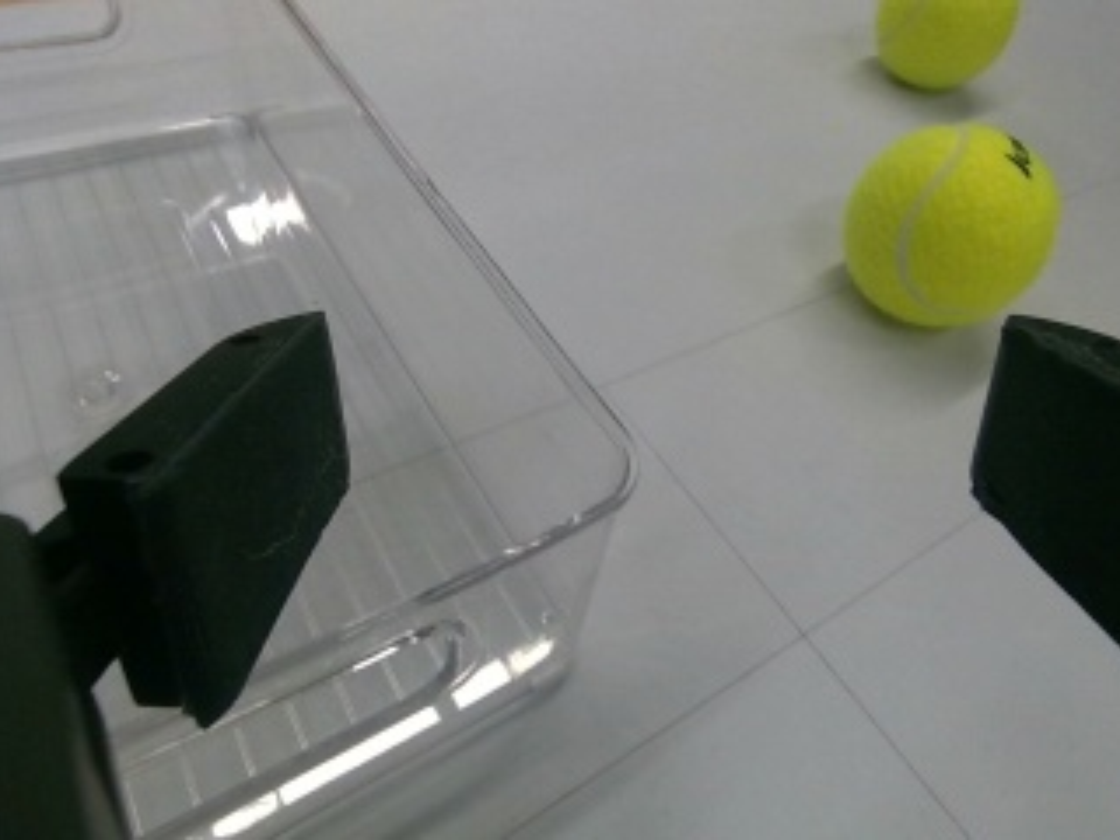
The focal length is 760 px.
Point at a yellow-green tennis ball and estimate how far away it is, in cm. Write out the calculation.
Location: (939, 36)
Endpoints: (876, 45), (1006, 45)
Apparent size = 1006 - 876 = 130 px
Real size ≈ 6.0 cm
Distance from the camera = focal length · real size / apparent size = 760 · 6.0 / 130 = 35.1 cm
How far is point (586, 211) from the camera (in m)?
0.284
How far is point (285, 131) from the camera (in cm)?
29.3
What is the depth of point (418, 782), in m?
0.155
